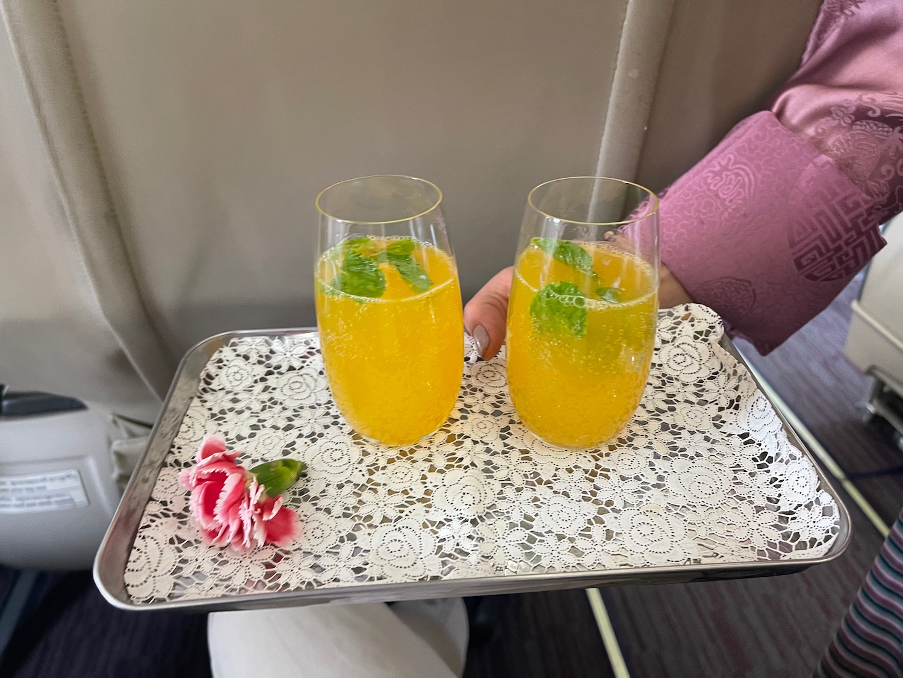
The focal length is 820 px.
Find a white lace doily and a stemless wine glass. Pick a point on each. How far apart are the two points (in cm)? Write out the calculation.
White lace doily: at (487, 478), depth ≈ 38.6 cm
Stemless wine glass: at (387, 307), depth ≈ 34.8 cm
Offset in the image plane ≈ 9.0 cm
Depth offset = 38.6 − 34.8 = 3.8 cm
Straight-line distance = √(offset in the image plane² + depth offset²) = √(9.0² + 3.8²) = 9.8 cm
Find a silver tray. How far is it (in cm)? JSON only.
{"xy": [413, 589], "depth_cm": 34.5}
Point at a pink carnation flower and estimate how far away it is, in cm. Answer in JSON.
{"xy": [235, 502], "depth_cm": 35.7}
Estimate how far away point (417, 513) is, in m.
0.371
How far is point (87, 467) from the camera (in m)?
0.563
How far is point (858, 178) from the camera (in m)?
0.450
